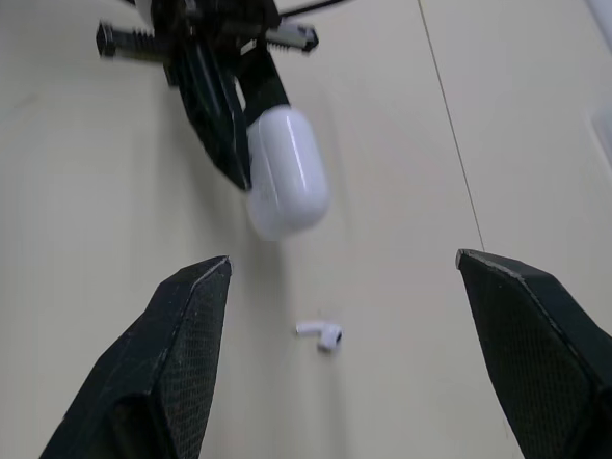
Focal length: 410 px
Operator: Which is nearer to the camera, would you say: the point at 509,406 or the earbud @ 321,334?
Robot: The point at 509,406.
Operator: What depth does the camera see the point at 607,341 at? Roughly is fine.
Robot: 6 cm.
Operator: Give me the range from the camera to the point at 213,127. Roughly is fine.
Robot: 17 cm.
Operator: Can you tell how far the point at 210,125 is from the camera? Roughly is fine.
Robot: 17 cm.
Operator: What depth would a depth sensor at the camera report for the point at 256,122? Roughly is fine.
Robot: 18 cm.
